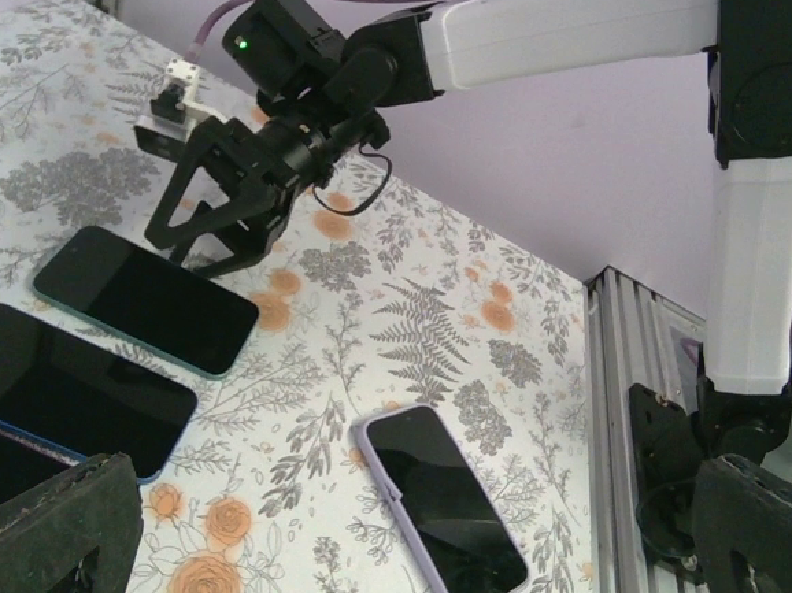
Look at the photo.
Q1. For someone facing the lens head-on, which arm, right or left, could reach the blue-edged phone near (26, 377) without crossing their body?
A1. Right.

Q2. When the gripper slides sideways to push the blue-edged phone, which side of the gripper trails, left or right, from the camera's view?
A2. Right.

